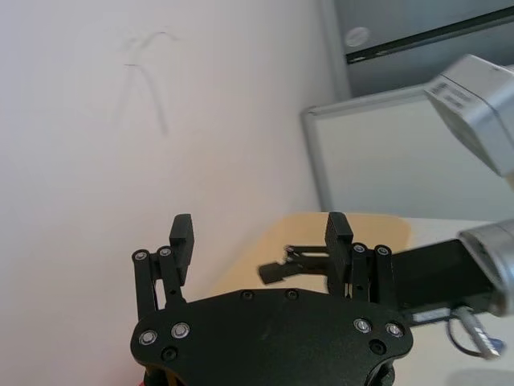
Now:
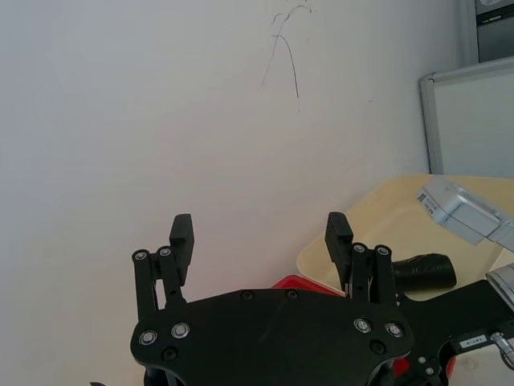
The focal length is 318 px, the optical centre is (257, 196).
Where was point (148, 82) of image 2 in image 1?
out of view
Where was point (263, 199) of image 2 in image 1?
[127, 264]
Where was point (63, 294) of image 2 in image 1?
out of view
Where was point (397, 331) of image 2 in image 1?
on the gripper
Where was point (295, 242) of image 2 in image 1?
hidden
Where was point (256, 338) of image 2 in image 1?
on the gripper
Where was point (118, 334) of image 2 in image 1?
out of view
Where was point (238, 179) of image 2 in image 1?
[87, 245]
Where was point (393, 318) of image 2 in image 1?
on the gripper
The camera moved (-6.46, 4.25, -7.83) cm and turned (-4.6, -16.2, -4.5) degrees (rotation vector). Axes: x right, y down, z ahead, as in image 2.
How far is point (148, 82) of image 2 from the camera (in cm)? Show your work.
In image 1: out of view, so can't triangulate
Depth ≈ 41.1 cm
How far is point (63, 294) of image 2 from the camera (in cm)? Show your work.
In image 1: out of view, so can't triangulate
Depth ≈ 38.0 cm
